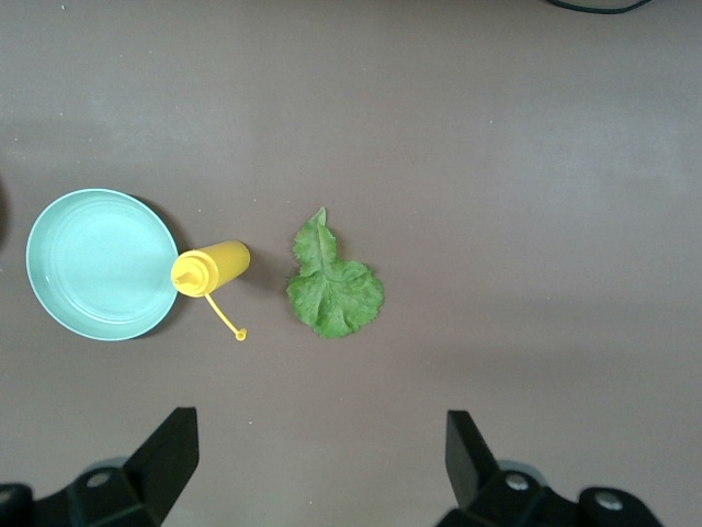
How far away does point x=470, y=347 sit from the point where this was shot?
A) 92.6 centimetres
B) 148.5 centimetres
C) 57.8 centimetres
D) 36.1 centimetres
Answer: C)
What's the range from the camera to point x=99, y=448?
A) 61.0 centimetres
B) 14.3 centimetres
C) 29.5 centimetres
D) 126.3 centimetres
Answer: A)
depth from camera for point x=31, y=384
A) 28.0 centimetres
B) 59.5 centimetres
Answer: B)
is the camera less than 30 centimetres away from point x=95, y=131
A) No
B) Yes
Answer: A)
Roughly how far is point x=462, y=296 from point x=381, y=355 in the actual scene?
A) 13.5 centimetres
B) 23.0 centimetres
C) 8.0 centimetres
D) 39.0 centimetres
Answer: A)
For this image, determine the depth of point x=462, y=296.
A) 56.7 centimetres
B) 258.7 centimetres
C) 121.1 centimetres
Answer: A)
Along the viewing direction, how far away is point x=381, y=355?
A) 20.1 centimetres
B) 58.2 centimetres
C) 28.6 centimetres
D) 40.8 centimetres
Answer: B)
